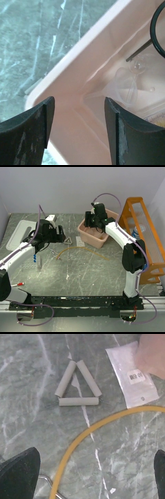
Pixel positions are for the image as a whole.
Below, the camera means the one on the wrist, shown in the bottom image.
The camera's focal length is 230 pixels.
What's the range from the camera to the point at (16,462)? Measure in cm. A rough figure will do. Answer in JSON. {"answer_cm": 12}
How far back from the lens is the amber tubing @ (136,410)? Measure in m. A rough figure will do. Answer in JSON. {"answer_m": 0.34}
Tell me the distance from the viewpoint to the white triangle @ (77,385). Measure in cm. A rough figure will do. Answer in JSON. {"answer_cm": 33}
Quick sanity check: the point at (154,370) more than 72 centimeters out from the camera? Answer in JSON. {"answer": false}
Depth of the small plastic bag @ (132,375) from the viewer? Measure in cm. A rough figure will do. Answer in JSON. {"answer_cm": 34}
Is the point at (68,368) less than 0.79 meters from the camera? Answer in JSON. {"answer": true}
